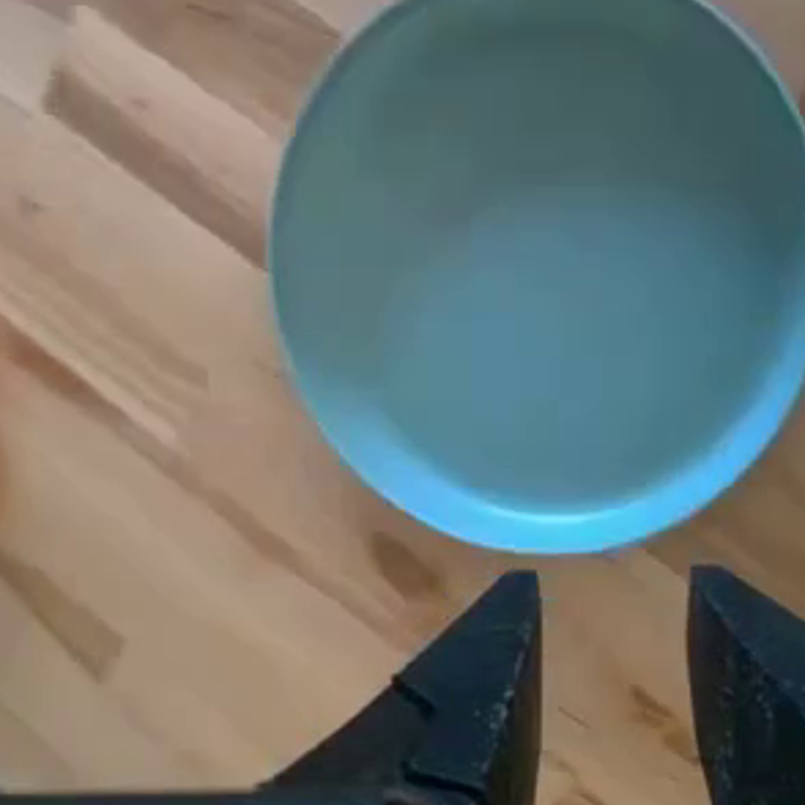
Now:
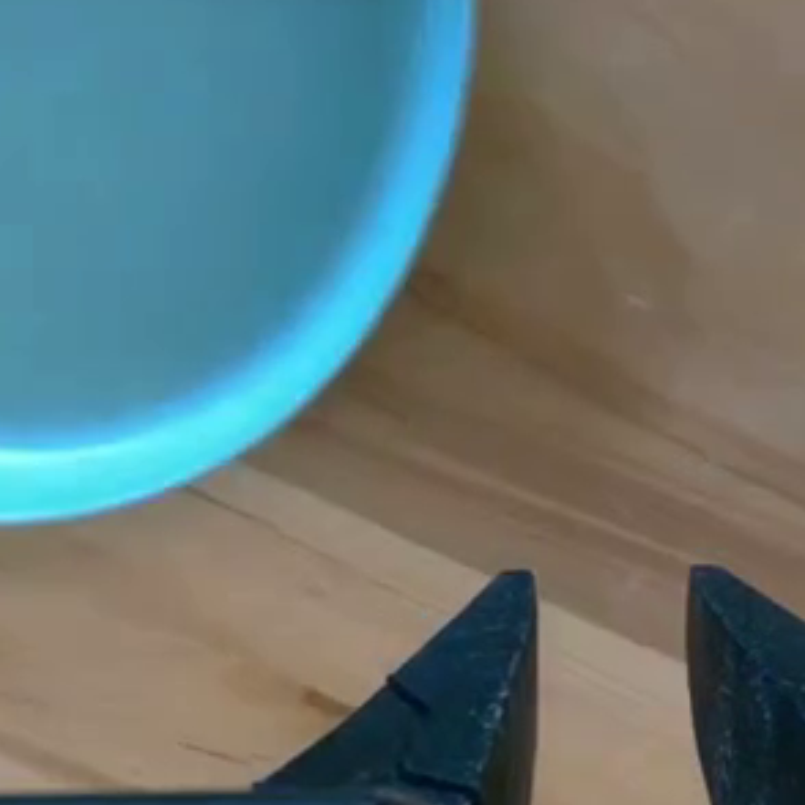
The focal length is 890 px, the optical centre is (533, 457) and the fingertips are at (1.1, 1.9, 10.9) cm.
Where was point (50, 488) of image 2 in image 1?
[529, 537]
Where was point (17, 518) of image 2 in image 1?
[510, 550]
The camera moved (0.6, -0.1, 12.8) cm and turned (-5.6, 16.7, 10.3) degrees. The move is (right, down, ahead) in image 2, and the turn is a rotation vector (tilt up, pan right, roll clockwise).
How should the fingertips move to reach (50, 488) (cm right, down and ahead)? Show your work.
Match in image 1: (529, 537)
Lens distortion: small
Corrected for the turn = (529, 537) rotated by (5.6, -16.7, -10.3) degrees = (271, 475)
Shift in x = 271 − 50 = 221 px
Pixels from centre = 271 − 533 = -262 px
Depth = (focal length × move right − pixels from centre × move ahead) / shift = (890 × 0.6 − (-262) × 12.8) / 221 = (534 − (-3353.6)) / 221 = 3887.6 / 221 = 17.6 cm
Right of the camera = (x − centre x) × depth / focal length = (50 − 533) × 17.6 / 890 = -9.6 cm
Down from the camera = (y − centre y) × depth / focal length = (488 − 457) × 17.6 / 890 = 0.6 cm
Offset = (right, down, depth) − fingertips = (-9.6, 0.6, 17.6) − (1.1, 1.9, 10.9) = (-10.7, -1.3, 6.7) cm
Between the fingers? no
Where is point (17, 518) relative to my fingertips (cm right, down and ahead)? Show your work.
Match in image 1: (510, 550)
Lens distortion: small
Corrected for the turn = (510, 550) rotated by (5.6, -16.7, -10.3) degrees = (253, 492)
Shift in x = 253 − 17 = 236 px
Pixels from centre = 253 − 533 = -280 px
Depth = (focal length × move right − pixels from centre × move ahead) / shift = (890 × 0.6 − (-280) × 12.8) / 236 = (534 − (-3584)) / 236 = 4118 / 236 = 17.4 cm
Right of the camera = (x − centre x) × depth / focal length = (17 − 533) × 17.4 / 890 = -10.1 cm
Down from the camera = (y − centre y) × depth / focal length = (518 − 457) × 17.4 / 890 = 1.2 cm
Offset = (right, down, depth) − fingertips = (-10.1, 1.2, 17.4) − (1.1, 1.9, 10.9) = (-11.2, -0.7, 6.5) cm
Between the fingers? no
